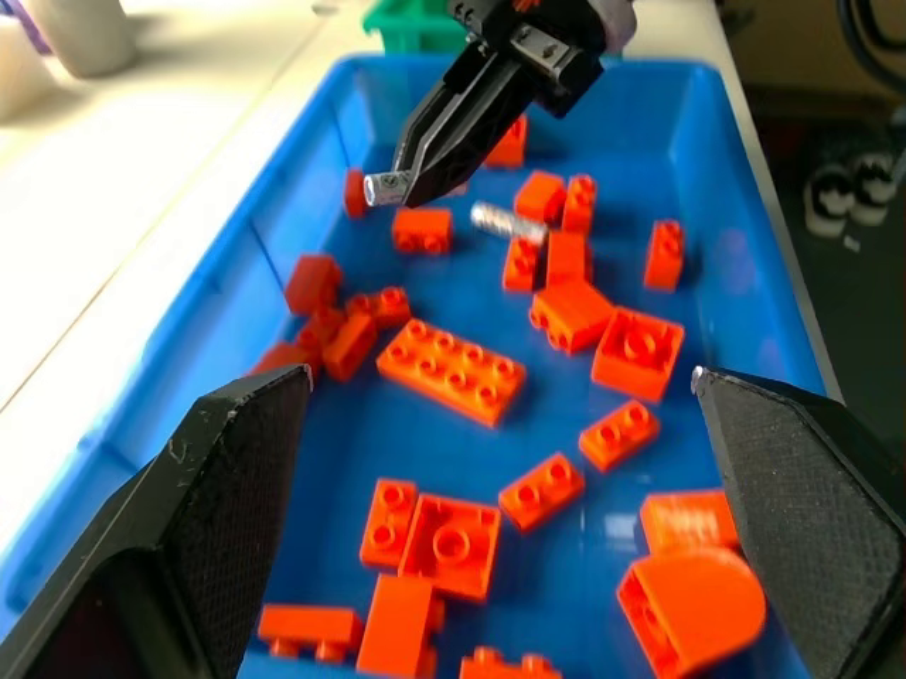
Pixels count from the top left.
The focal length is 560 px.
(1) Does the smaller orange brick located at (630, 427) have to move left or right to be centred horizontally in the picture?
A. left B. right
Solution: A. left
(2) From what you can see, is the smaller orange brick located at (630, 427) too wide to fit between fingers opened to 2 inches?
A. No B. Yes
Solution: A. No
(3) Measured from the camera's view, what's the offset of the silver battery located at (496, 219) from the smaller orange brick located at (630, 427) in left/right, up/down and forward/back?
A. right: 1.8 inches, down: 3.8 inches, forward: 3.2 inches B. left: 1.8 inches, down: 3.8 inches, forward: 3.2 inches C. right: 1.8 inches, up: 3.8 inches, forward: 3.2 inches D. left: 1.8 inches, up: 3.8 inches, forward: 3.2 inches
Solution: D. left: 1.8 inches, up: 3.8 inches, forward: 3.2 inches
